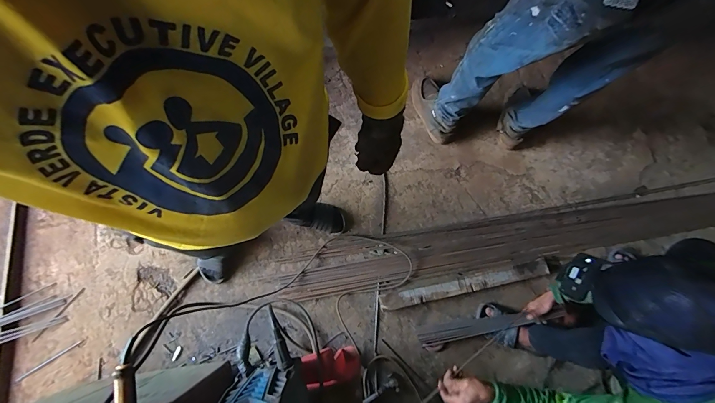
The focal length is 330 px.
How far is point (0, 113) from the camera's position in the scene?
0.15m

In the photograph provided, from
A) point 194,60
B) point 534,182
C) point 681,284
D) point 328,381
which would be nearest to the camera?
point 194,60

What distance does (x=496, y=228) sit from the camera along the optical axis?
1305 millimetres

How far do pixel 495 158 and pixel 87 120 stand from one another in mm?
1399

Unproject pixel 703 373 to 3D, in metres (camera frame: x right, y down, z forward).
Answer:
(0.592, 0.294, 0.584)

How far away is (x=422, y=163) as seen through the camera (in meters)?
1.36

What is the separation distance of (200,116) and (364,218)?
1083 mm

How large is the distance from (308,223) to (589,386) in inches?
43.66

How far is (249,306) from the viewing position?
3.878 feet

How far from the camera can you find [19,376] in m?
1.08

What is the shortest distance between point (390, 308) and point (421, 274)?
17.3cm

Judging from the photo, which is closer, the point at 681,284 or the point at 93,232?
the point at 681,284

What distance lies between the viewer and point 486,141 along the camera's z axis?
54.62 inches

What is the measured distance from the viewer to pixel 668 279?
1.850 ft

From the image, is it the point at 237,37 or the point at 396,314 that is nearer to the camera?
the point at 237,37

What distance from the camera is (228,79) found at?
8.77 inches

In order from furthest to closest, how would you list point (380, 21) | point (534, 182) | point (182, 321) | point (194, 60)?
point (534, 182), point (182, 321), point (380, 21), point (194, 60)

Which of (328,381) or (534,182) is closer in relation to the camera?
(328,381)

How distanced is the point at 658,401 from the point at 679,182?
3.666 ft

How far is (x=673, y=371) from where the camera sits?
0.62 meters

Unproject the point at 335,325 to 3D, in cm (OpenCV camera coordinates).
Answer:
(-7.9, 44.1, 118.9)

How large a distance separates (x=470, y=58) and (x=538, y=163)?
61.7 centimetres

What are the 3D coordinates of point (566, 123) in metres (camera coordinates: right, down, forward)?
(0.867, -0.322, 1.397)
